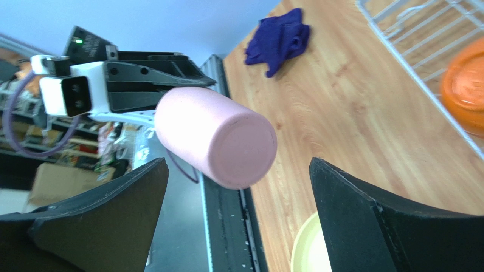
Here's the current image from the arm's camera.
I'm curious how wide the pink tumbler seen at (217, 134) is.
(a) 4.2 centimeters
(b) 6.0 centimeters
b
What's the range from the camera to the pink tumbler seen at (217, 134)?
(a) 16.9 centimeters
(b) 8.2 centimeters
a
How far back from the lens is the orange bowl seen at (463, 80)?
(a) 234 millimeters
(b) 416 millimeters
a
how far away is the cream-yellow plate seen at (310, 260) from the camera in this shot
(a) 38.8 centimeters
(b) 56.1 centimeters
a
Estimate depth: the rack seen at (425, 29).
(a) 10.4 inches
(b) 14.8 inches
b
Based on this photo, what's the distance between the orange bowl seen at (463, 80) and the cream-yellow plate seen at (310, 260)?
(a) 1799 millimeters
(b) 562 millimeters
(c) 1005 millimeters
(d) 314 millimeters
d
